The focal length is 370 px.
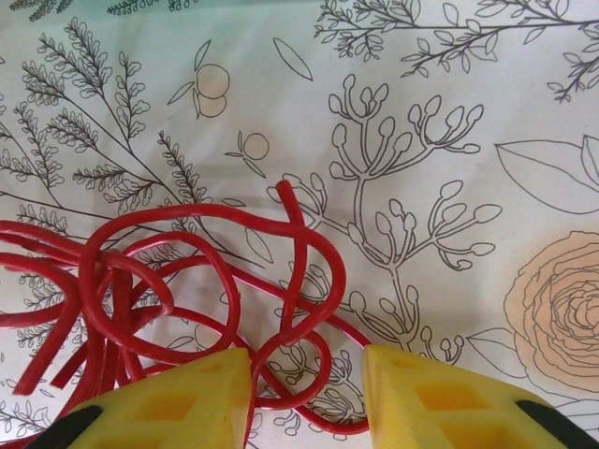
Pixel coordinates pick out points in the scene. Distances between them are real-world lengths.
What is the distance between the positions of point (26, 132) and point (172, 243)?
5.7 cm

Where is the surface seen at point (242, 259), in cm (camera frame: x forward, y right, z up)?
(9.9, -1.6, -1.0)

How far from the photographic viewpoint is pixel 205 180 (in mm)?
98

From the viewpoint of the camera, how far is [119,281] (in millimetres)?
93

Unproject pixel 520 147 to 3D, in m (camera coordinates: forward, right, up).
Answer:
(0.081, 0.049, 0.017)

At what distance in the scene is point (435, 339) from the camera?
3.56 inches

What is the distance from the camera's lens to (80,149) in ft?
0.345

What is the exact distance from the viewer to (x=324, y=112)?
8.9 centimetres

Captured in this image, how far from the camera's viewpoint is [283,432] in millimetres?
103

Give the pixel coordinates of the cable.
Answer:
[299, 309]

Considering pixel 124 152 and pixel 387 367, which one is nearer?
pixel 387 367

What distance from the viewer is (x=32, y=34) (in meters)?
0.103

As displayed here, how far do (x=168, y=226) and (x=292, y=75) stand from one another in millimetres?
53

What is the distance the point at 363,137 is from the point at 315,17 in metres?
0.031

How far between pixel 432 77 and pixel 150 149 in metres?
0.075

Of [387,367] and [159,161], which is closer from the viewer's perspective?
[387,367]

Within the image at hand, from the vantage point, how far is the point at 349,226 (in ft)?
0.300
